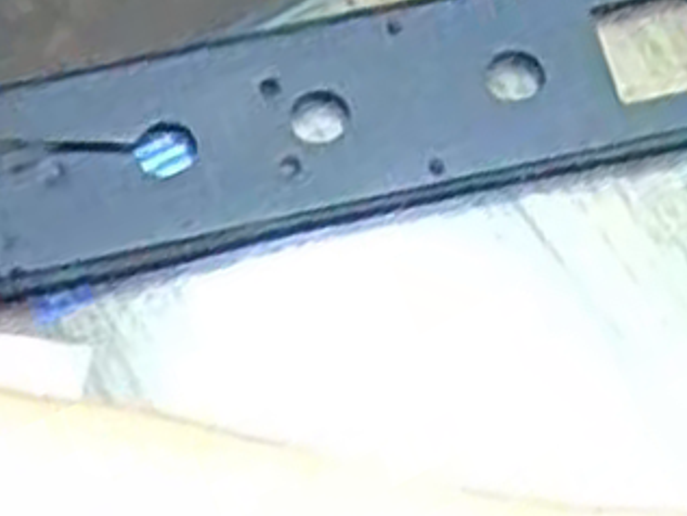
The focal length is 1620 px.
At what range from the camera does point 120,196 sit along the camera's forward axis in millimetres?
535

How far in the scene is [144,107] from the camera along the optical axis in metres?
0.551

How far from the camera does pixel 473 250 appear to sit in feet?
1.745

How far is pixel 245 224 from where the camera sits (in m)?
0.531

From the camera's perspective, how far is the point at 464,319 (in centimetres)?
52.2

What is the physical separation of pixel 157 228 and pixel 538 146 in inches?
5.15

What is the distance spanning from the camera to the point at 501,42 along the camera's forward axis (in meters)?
0.565

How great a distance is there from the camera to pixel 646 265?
1.751 ft

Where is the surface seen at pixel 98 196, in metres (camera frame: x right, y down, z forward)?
(-0.080, -0.020, 0.538)

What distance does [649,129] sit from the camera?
55.4 centimetres

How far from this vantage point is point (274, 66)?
55.5 cm

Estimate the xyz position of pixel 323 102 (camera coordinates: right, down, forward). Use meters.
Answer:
(-0.007, -0.052, 0.547)

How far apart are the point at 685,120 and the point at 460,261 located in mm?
97

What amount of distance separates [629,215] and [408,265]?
0.078 metres

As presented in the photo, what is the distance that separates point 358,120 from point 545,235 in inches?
2.89

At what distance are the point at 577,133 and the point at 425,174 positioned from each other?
56 mm

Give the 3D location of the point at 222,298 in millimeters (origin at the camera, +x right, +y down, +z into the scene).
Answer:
(-39, 13, 522)

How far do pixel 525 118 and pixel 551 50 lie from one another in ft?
0.101
